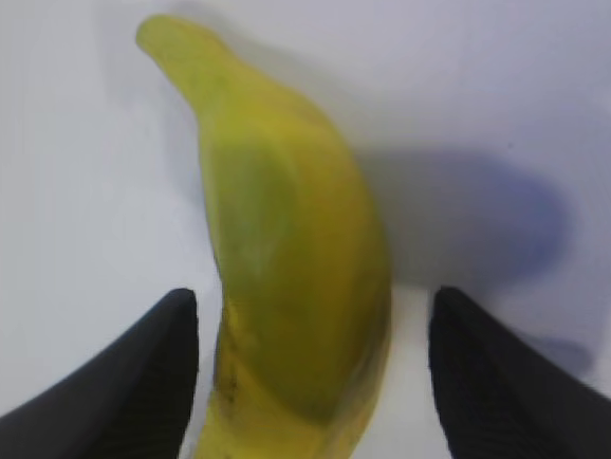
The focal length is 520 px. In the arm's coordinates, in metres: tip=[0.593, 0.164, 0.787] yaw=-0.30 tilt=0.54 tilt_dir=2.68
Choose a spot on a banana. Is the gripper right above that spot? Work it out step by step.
Banana: pixel (284, 269)
Where the gripper would land: (316, 324)
Gap right in the picture ≈ 0.004 m
Gap up in the picture ≈ 0.022 m
Picture right, in the arm's axes = (cos(yaw), sin(yaw)) = (cos(-0.30), sin(-0.30)) = (0.955, -0.296)
Picture up, in the arm's axes = (-sin(yaw), cos(yaw)) = (0.296, 0.955)
Move = gap right × picture right + gap up × picture up = 0.004 × (0.955, -0.296) + 0.022 × (0.296, 0.955) = (0.010, 0.020) m
Target = tip + move = (0.593, 0.164) + (0.010, 0.020) = (0.603, 0.184) m
Distance to move = √(0.010² + 0.020²) = 0.022 m
Lined up (within 0.02 m)? 0.022 ≥ 0.02, so no
